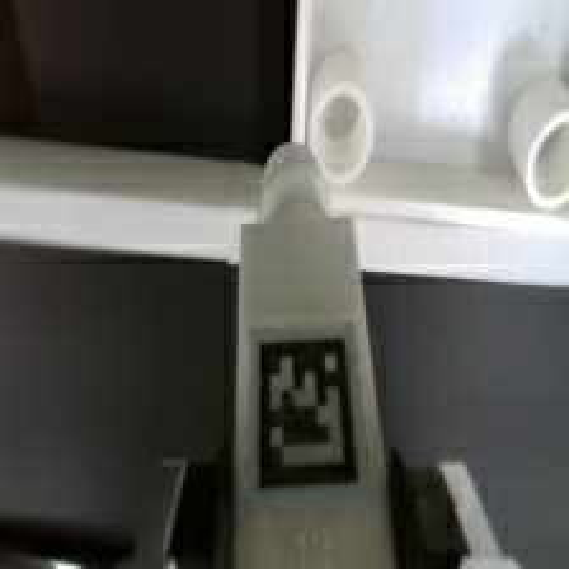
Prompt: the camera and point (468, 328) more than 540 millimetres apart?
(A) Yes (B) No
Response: B

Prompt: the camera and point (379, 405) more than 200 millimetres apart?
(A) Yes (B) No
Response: A

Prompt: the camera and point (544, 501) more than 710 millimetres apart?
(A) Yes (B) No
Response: B

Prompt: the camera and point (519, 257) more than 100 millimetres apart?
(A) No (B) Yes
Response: B

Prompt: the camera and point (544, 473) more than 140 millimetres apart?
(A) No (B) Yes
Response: B

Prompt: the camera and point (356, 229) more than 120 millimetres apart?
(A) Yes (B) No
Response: A

